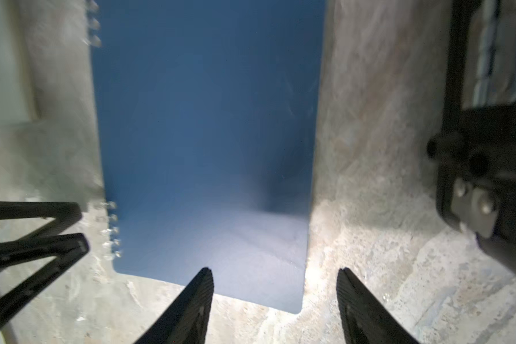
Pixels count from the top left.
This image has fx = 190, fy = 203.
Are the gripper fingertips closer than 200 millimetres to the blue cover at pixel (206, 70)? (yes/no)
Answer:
yes
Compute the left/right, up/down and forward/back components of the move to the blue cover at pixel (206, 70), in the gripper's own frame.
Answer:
left by 43 millimetres, then up by 85 millimetres, then forward by 76 millimetres
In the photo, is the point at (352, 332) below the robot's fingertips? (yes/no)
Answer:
yes
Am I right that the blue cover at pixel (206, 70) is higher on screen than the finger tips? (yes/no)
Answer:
yes
